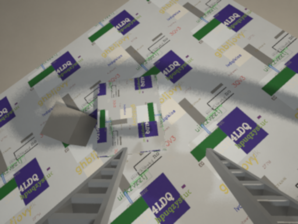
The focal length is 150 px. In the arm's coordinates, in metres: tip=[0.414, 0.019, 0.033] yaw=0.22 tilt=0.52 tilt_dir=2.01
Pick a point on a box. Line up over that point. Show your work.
Box: pixel (130, 116)
Going straight down, the gripper lands at: (168, 155)
Gap right in the picture ~ -0.062 m
Gap up in the picture ~ 0.062 m
Picture right, in the arm's axes = (cos(yaw), sin(yaw)) = (cos(0.22), sin(0.22)) = (0.976, 0.218)
Picture up, in the arm's axes = (-sin(yaw), cos(yaw)) = (-0.218, 0.976)
Move = gap right * picture right + gap up * picture up = -0.062 * (0.976, 0.218) + 0.062 * (-0.218, 0.976) = (-0.074, 0.047) m
Target = tip + move = (0.414, 0.019) + (-0.074, 0.047) = (0.340, 0.066) m
Length of the move = sqrt((-0.074)**2 + 0.047**2) = 0.088 m
Already lined up (within 0.02 m)? 0.088 >= 0.02, so no
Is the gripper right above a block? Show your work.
Block: pixel (69, 126)
Going straight down, the gripper lands at: (168, 155)
Gap right in the picture ~ -0.154 m
Gap up in the picture ~ 0.043 m
Picture right, in the arm's axes = (cos(yaw), sin(yaw)) = (cos(0.22), sin(0.22)) = (0.976, 0.218)
Picture up, in the arm's axes = (-sin(yaw), cos(yaw)) = (-0.218, 0.976)
Move = gap right * picture right + gap up * picture up = -0.154 * (0.976, 0.218) + 0.043 * (-0.218, 0.976) = (-0.160, 0.008) m
Target = tip + move = (0.414, 0.019) + (-0.160, 0.008) = (0.254, 0.027) m
Length of the move = sqrt((-0.160)**2 + 0.008**2) = 0.160 m
Lined up (within 0.02 m)? 0.160 >= 0.02, so no
